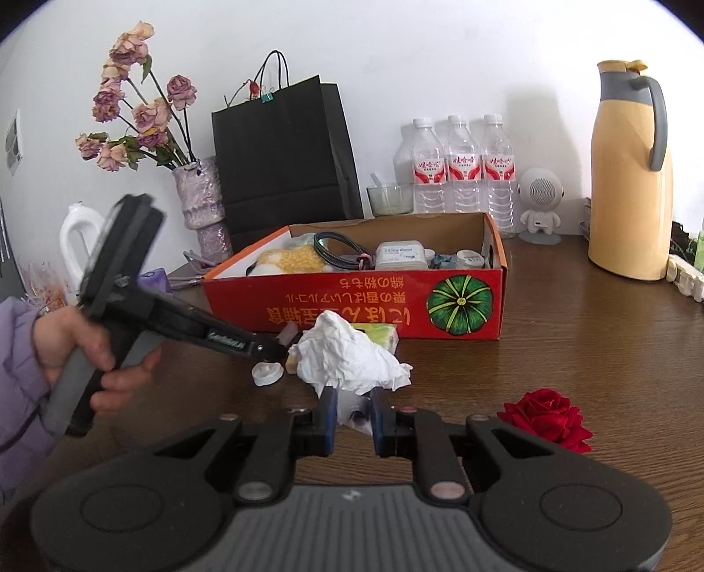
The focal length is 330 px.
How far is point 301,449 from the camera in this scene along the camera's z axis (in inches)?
3.49

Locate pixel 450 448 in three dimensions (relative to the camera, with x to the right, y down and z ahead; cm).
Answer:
(2.3, 3.2, 7.2)

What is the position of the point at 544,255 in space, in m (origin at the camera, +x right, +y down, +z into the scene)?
(0.295, -0.094, 0.436)

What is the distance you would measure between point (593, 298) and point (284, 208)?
50.5 cm

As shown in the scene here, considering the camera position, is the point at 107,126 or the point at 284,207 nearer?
the point at 284,207

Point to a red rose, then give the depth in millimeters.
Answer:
[546,416], 148 millimeters

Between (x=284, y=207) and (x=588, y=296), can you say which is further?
(x=284, y=207)

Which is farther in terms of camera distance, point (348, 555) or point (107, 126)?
point (107, 126)

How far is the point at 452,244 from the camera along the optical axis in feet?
1.505

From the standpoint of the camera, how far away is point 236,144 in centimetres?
52.3

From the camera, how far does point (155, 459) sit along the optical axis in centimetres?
5.9

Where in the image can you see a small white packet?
(354, 412)

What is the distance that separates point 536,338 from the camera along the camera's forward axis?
268mm

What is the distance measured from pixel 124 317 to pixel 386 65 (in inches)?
23.06

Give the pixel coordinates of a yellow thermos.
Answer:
(629, 176)

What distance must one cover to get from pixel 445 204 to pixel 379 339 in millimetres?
365

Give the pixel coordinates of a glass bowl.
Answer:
(390, 198)

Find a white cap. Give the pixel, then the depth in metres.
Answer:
(267, 374), 0.275 metres

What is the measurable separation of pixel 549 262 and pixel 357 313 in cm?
31.4

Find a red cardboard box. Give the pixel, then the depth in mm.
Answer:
(396,304), 286 mm

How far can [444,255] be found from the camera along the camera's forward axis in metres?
0.425

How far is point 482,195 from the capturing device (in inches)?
19.89

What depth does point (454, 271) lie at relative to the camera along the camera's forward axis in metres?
0.255
